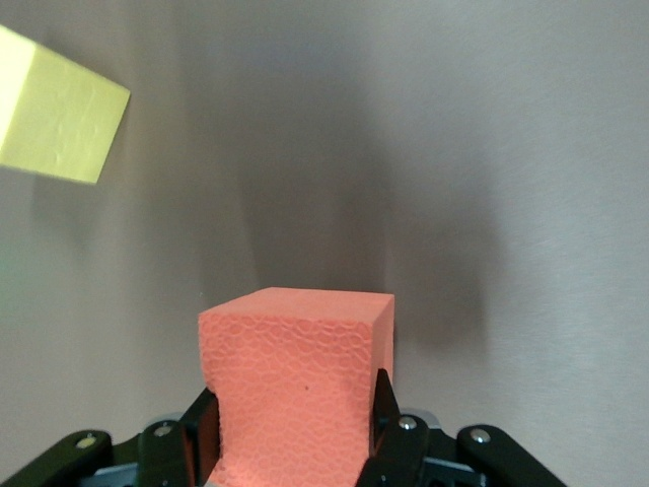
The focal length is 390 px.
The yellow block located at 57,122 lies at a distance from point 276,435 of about 20.6 centimeters.
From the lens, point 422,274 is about 18.7 centimeters away.
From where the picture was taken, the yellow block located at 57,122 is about 21.5 centimeters away.
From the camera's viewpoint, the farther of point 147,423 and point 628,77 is point 147,423.
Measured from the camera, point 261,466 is 12.5 centimeters away.
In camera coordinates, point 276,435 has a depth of 12.3 centimeters.
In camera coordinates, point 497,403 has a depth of 17.6 centimeters.
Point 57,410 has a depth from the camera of 26.1 centimeters.
